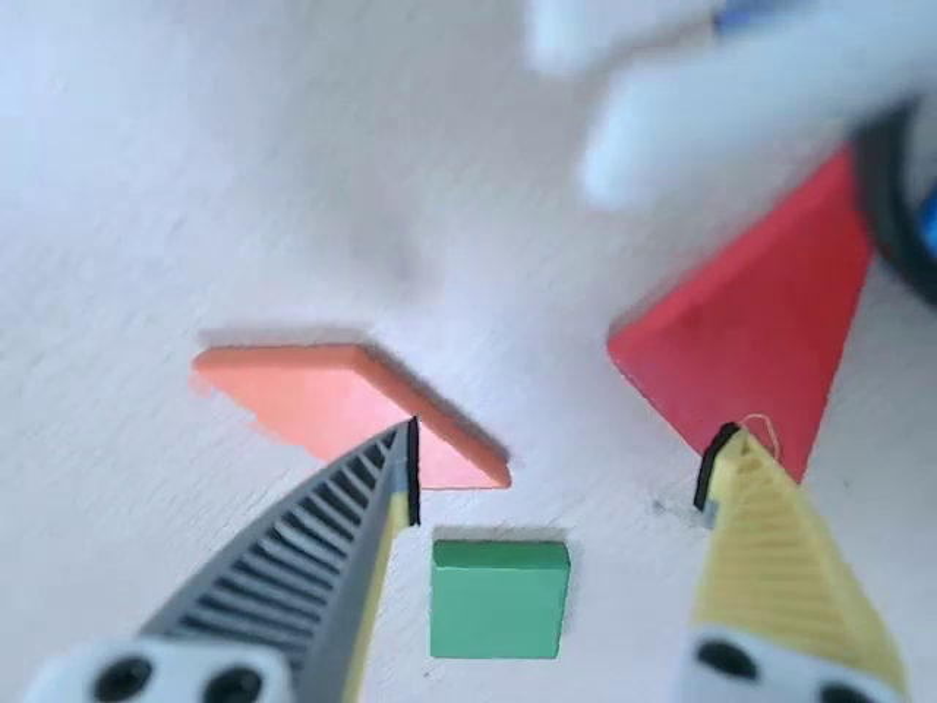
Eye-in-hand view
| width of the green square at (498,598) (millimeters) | 33 |
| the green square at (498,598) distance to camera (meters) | 0.164 |
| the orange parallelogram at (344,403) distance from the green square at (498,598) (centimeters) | 6.5 |
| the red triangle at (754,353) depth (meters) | 0.140 |
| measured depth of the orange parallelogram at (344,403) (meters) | 0.140 |
